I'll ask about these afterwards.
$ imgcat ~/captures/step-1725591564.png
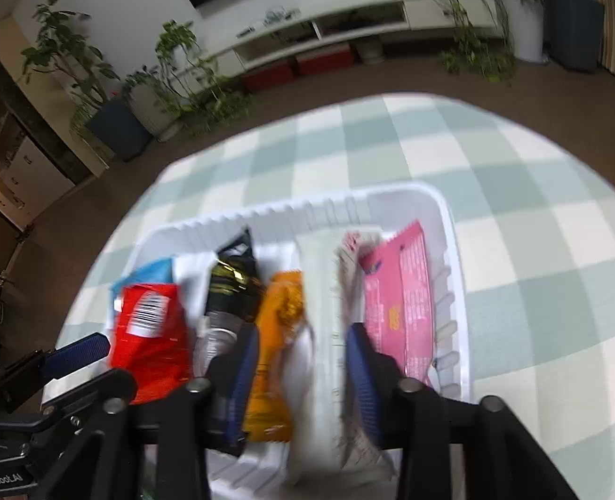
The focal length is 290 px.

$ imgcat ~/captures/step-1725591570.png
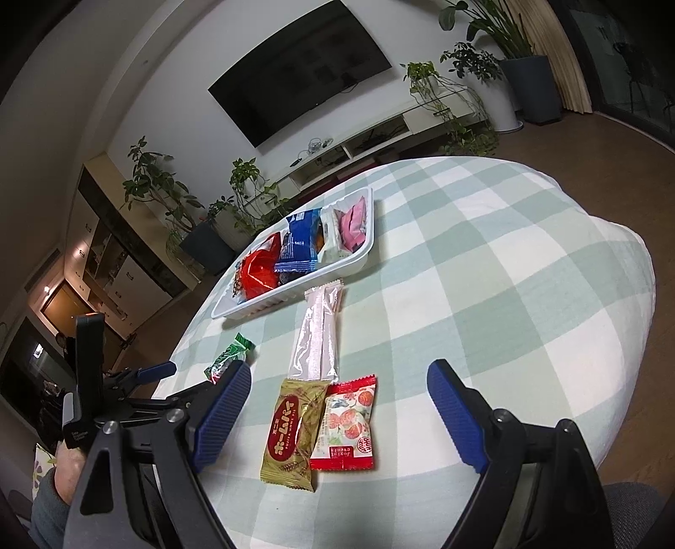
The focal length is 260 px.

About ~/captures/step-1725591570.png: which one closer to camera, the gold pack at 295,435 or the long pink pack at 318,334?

The gold pack.

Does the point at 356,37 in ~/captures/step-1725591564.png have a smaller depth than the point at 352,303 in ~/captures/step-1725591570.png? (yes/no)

No.

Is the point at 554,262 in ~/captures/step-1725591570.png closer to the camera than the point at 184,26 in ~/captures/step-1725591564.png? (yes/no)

Yes.

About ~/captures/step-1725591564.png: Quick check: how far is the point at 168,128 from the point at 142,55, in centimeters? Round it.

64 cm.

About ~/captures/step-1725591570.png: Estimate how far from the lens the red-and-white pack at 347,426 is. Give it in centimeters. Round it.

15 cm.

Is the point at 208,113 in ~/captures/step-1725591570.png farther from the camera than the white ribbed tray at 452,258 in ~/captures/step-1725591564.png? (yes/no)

Yes.

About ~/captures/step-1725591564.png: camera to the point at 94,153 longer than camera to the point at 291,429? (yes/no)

Yes.

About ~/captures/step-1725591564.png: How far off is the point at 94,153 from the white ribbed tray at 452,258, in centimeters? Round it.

308 cm.

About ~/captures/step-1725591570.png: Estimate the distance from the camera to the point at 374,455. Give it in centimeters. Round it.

14 cm.

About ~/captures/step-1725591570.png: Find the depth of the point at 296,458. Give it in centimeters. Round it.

14 cm.

